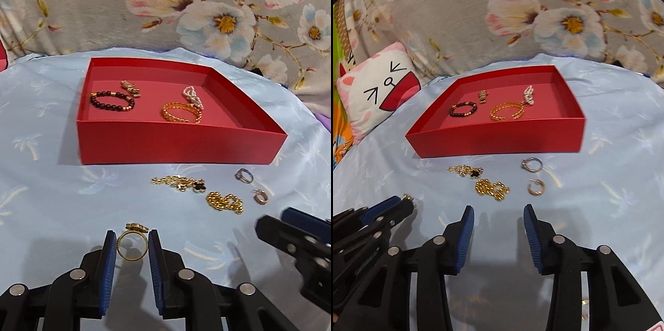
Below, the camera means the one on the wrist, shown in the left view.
please estimate depth for the small gold charm seen at column 131, row 88
=> Estimated at 32.7cm.
Which one is more in the foreground, the point at column 210, row 269 or the red box seen at column 164, row 144?
=> The point at column 210, row 269, it seems.
What's the camera's distance to the point at column 202, row 52?
=> Around 51.1cm.
Which is at less depth: the point at column 190, row 197 or the point at column 228, row 94?
=> Looks like the point at column 190, row 197.
Less than 25cm between the lens and the point at column 126, row 46?
=> No.
